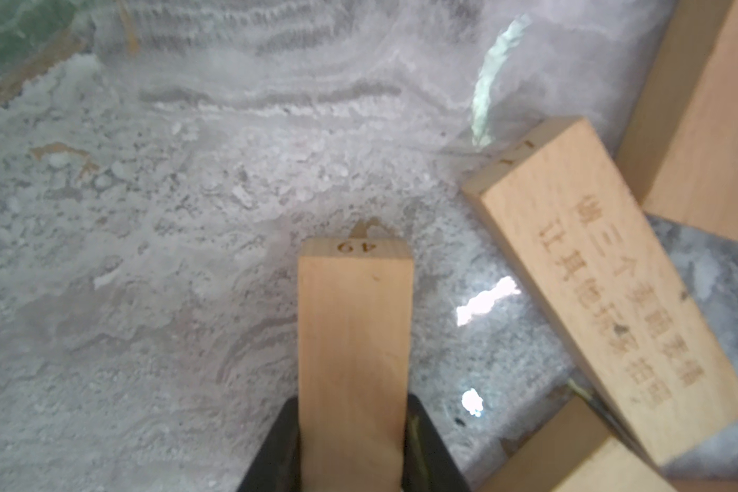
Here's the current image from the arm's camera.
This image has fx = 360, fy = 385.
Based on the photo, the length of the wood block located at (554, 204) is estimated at 8 cm.
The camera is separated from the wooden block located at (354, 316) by 7 cm.
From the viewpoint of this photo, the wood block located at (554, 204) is 7 cm away.
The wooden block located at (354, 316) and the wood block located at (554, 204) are 5 cm apart.
